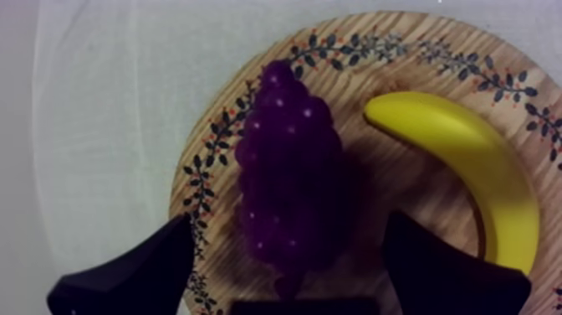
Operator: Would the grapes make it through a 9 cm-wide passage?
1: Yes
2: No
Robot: 1
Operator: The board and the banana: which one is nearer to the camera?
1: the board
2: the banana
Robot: 2
